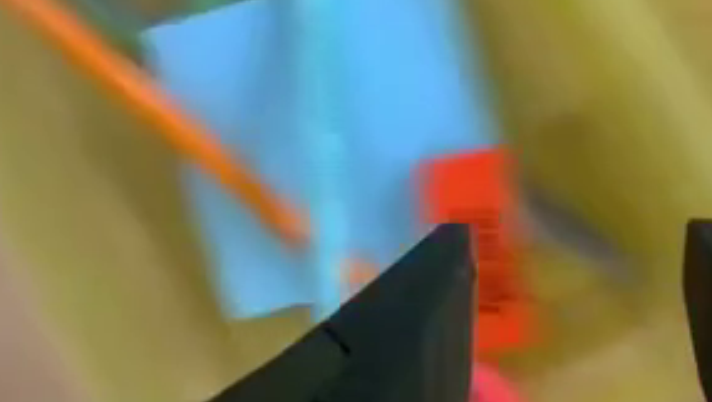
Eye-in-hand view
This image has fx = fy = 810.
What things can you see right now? I can see a long orange stick, a light-blue stick, a flat blue item, a red item with dark print, a blurry grey item, a bit of something pink and my dark gripper fingers, against a yellowish background.
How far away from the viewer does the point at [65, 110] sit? 0.234 m
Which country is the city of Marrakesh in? Morocco.
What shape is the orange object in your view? It is long, thin and straight, like a stick.
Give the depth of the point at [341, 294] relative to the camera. 0.206 m
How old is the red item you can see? I can't tell its age from a photo.
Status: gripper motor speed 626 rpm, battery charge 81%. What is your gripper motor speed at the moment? My gripper motor speed is 626 rpm.
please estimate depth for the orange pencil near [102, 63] 0.217 m
